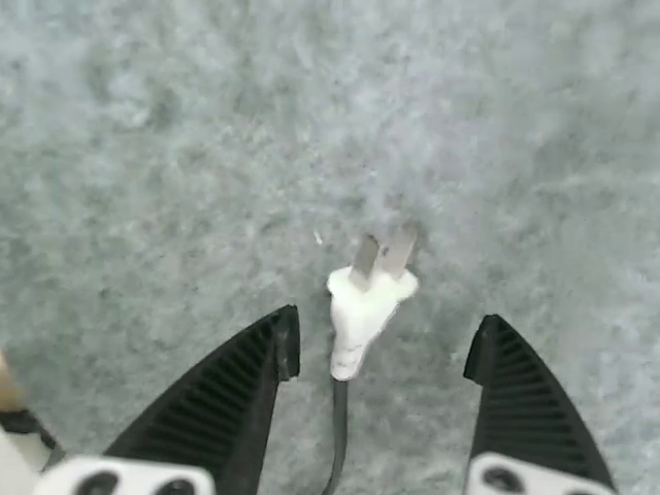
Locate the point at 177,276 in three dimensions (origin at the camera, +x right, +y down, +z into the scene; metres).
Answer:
(-0.045, 0.010, 0.141)

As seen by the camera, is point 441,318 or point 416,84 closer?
point 416,84

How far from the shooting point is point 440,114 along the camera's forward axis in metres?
0.128

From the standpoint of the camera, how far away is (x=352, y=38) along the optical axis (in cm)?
11.8

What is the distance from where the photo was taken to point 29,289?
5.46 inches

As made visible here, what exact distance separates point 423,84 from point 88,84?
0.085m

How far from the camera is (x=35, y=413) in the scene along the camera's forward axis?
0.511 ft

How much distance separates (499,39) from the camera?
122 mm

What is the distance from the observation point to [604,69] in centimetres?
12.7

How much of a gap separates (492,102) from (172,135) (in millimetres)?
87

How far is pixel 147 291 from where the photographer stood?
0.466 ft

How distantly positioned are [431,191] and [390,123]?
0.024 meters

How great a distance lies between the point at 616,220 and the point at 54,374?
18.5 centimetres

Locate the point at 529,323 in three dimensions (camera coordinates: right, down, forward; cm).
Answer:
(6.9, 2.7, 16.1)

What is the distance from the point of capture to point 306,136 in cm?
12.7

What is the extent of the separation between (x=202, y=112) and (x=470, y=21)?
7.2 centimetres

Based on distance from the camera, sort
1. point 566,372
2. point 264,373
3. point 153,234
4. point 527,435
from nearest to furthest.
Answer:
point 527,435, point 264,373, point 153,234, point 566,372

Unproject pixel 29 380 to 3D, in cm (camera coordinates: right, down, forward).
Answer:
(-9.5, 4.4, 15.1)

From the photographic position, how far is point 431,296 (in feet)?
0.499

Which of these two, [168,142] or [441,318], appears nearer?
[168,142]

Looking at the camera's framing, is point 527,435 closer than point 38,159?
Yes

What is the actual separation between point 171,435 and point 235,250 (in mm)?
64

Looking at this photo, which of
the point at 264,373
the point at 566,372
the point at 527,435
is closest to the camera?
the point at 527,435
